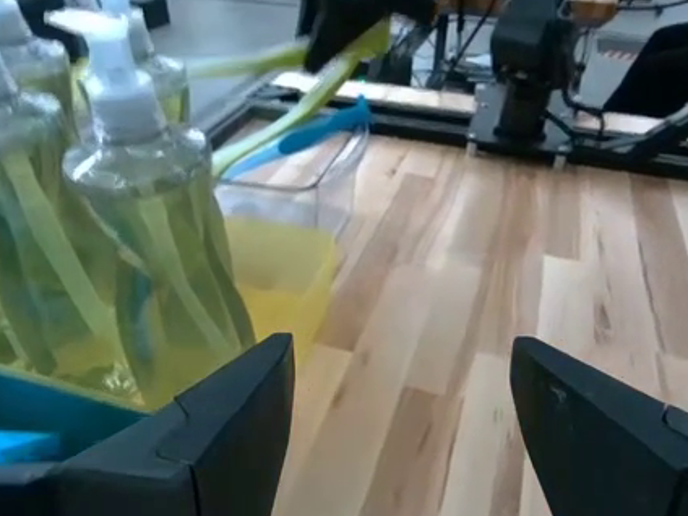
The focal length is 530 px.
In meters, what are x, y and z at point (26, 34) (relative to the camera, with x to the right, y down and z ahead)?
(-0.199, -0.140, 0.339)

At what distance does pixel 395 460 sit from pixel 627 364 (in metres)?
0.199

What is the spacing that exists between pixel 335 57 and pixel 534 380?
39.1 cm

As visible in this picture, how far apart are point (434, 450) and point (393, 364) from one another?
77mm

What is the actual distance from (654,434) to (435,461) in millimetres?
283

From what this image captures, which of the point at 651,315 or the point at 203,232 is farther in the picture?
the point at 651,315

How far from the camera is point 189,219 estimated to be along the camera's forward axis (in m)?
0.256

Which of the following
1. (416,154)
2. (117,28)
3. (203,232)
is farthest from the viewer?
(416,154)

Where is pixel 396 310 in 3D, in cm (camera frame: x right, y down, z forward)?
(4.5, 4.4, 44.0)

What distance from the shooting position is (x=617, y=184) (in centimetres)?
61.6

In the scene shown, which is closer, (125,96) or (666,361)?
(125,96)

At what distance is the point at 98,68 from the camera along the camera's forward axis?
214 mm

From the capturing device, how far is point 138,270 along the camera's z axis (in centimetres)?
26.2

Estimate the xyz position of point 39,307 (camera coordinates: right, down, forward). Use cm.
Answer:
(-19.2, 3.1, 33.7)

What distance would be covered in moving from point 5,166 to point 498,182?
0.499 m

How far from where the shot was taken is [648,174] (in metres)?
0.633

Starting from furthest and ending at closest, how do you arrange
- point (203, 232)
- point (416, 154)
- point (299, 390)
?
point (416, 154) > point (299, 390) > point (203, 232)

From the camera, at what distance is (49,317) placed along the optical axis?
341 mm

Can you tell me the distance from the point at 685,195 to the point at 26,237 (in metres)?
0.649

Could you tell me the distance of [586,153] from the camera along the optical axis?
643 mm

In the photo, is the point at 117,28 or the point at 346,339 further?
the point at 346,339

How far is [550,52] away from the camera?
1.883 feet

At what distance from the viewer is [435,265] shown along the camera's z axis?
0.490 m
